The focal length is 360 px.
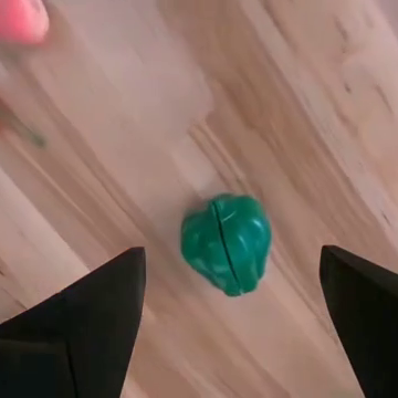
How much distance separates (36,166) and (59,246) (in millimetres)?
53

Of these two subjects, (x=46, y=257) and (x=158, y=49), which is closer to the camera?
(x=158, y=49)

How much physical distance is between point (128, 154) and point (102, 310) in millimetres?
150

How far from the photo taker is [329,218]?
21.5 cm

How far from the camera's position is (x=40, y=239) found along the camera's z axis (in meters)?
0.230

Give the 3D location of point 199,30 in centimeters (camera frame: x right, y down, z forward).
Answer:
(0.0, -9.0, 19.0)

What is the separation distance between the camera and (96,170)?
215 mm

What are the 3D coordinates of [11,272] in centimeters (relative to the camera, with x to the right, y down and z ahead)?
(-12.4, 4.9, 23.8)

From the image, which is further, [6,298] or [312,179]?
[6,298]

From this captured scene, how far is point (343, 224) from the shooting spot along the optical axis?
21.5 cm

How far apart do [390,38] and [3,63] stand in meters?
0.211

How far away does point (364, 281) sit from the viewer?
0.082 meters

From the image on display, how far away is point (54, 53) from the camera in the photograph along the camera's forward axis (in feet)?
0.649

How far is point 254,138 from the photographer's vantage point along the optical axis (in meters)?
0.204

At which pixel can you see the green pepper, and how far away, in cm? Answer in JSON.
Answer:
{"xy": [227, 243], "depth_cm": 17.4}

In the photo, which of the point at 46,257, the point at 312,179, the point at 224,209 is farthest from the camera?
the point at 46,257

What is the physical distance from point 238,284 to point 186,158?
77 millimetres

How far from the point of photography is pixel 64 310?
6.6cm
